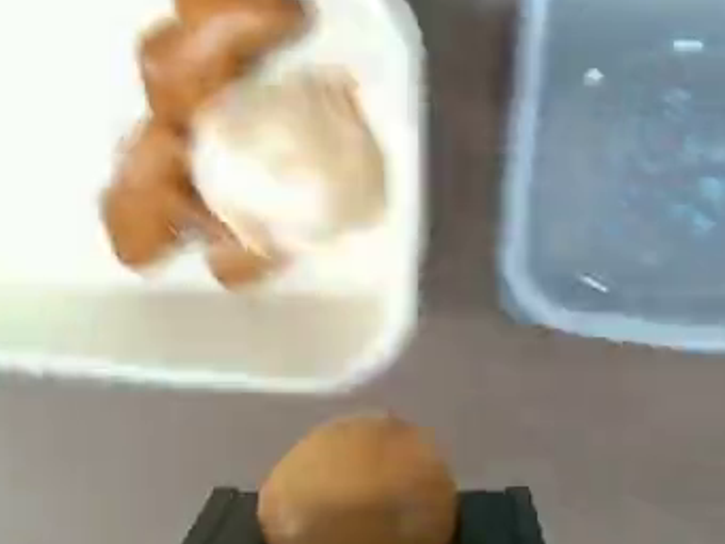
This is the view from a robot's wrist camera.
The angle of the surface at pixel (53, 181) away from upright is 84 degrees.
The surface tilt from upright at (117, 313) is 4 degrees.
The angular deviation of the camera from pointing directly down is 28 degrees.
